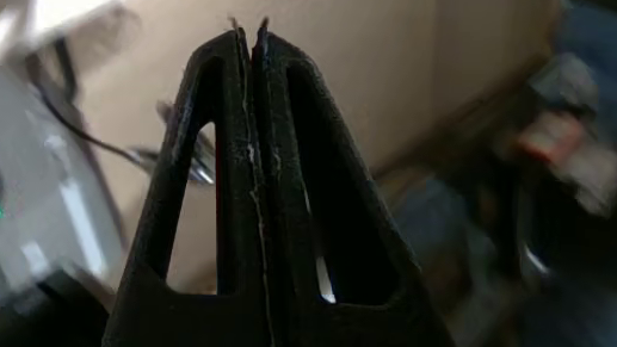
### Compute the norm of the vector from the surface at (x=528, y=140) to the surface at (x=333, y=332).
Approx. 37.3 centimetres.

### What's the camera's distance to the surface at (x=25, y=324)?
Approx. 36.7 centimetres.

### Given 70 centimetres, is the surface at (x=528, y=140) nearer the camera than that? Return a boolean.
True

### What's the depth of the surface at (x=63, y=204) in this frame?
Approx. 88.7 centimetres.

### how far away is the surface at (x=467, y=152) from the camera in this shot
Approx. 42.6 centimetres.

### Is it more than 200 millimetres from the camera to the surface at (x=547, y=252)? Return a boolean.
True

